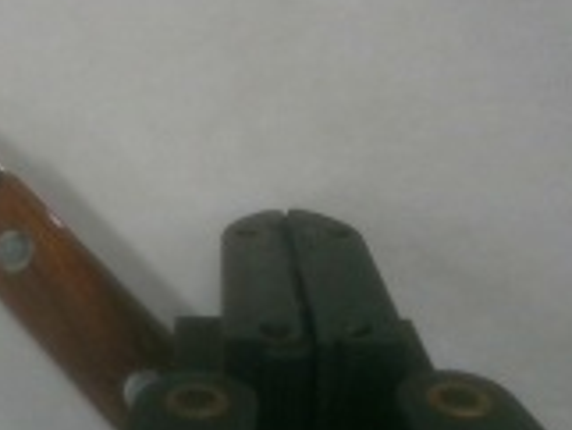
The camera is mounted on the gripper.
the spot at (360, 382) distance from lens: 8 centimeters
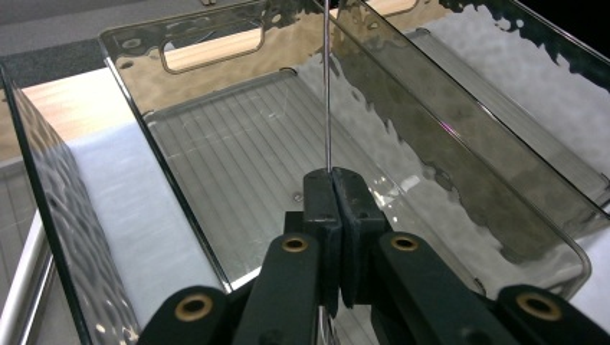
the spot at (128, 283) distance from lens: 19 centimeters
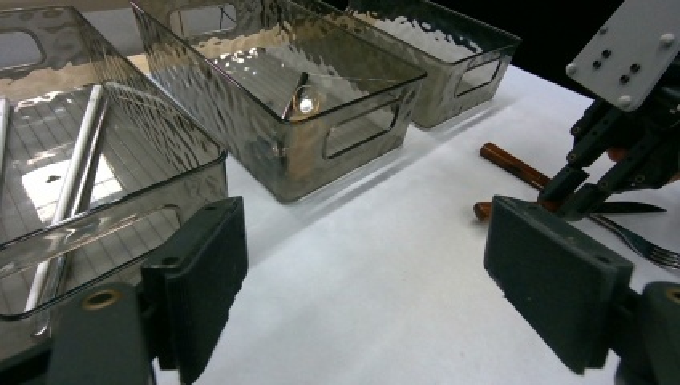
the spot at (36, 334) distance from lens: 17 centimeters
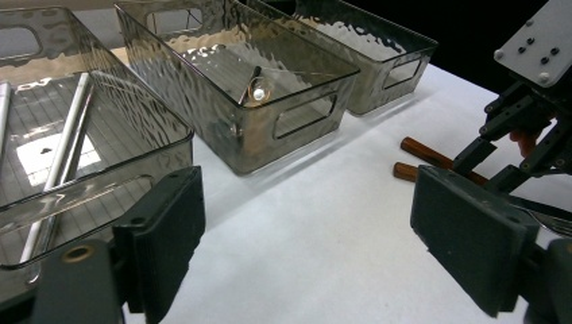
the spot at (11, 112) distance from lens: 29 centimeters
